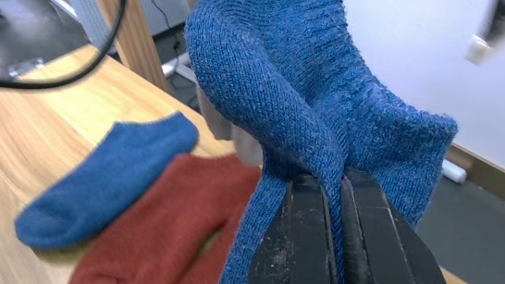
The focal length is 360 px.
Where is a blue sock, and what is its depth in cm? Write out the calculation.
Location: (136, 151)
Edges: (32, 246), (180, 112)
Size in the image = sqrt((180 - 32)^2 + (246 - 112)^2) = 200 px
Actual size ≈ 17.9 cm
Distance from the camera = focal length * actual size / size in the image = 360 * 17.9 / 200 = 32.2 cm
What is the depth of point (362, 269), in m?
0.064
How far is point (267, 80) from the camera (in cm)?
9.8
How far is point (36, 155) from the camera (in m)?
0.357
